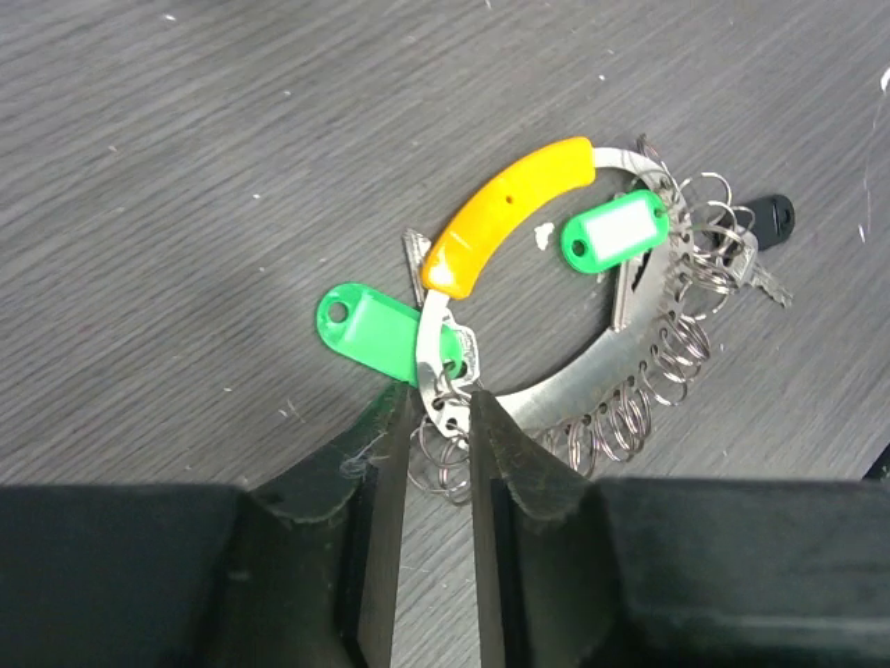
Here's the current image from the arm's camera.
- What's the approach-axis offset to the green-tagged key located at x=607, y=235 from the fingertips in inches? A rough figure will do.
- about 3 inches
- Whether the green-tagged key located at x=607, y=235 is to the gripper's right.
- yes
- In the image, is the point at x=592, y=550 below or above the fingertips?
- below
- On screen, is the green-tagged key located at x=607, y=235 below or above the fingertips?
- above
